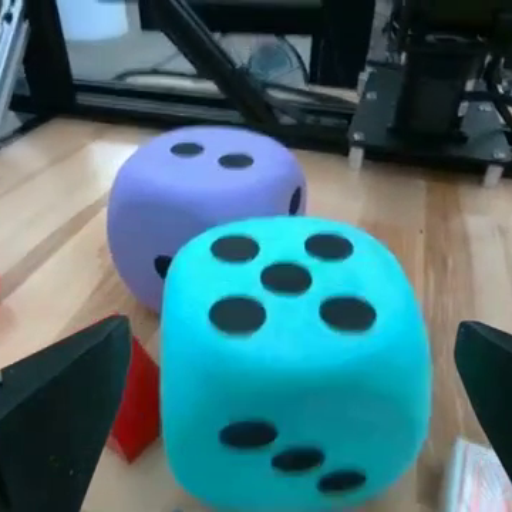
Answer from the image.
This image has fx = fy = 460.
Question: What two moves in the plane perpendicular to the gripper's axis would put the TCP in line with the large teal dotted die at pixel [286, 354]?
Answer: left: 0.0 inches; down: 0.5 inches

Question: Give the two-axis move, ignoring depth, that centers the gripper on the large purple dotted die at pixel [202, 199].
Answer: left: 1.2 inches; up: 0.3 inches

Question: how far forward along the gripper's pointing direction is the large purple dotted die at pixel [202, 199] relative to the finger tips
Answer: roughly 4.0 inches

